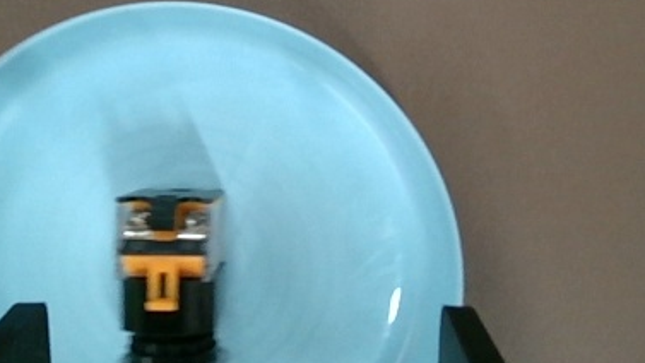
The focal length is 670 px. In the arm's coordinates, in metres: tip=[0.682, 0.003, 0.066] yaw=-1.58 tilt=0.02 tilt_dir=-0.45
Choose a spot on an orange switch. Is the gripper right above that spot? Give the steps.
Orange switch: at (173, 303)
Where the gripper would land: (255, 258)
Offset right in the picture: about -0.024 m
Offset up in the picture: about -0.003 m
Picture right, in the arm's axes = (cos(yaw), sin(yaw)) = (cos(-1.58), sin(-1.58)) = (-0.009, -1.000)
Picture up, in the arm's axes = (-sin(yaw), cos(yaw)) = (1.000, -0.009)
Move = offset right * picture right + offset up * picture up = -0.024 * (-0.009, -1.000) + (-0.003) * (1.000, -0.009) = (-0.003, 0.024) m
Goal = tip + move = (0.682, 0.003) + (-0.003, 0.024) = (0.679, 0.027) m
Length of the move = sqrt((-0.003)^2 + 0.024^2) = 0.024 m
Lined up (within 0.02 m)? 0.024 >= 0.02, so no
